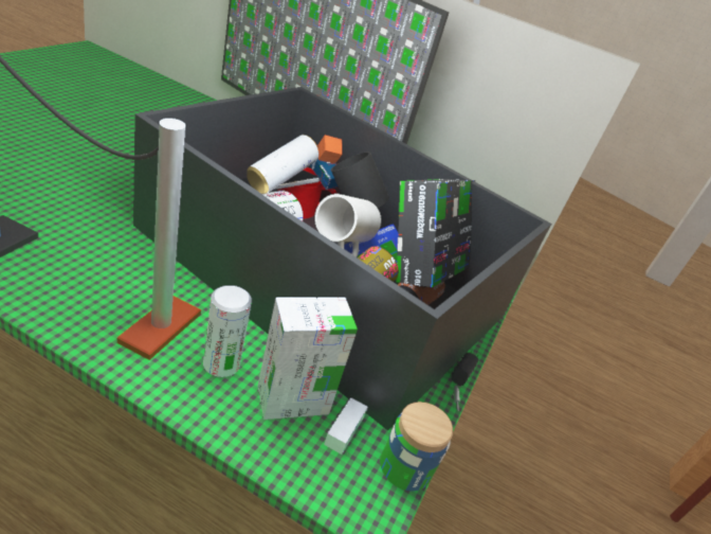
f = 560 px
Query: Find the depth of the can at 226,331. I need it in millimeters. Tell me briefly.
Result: Estimated at 751 millimeters.
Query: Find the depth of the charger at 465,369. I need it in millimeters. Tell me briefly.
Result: Estimated at 895 millimeters.
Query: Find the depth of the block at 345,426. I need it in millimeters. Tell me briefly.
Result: Estimated at 760 millimeters.
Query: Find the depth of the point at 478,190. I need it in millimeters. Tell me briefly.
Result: Estimated at 1017 millimeters.
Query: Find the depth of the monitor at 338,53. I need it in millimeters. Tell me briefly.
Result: Estimated at 1216 millimeters.
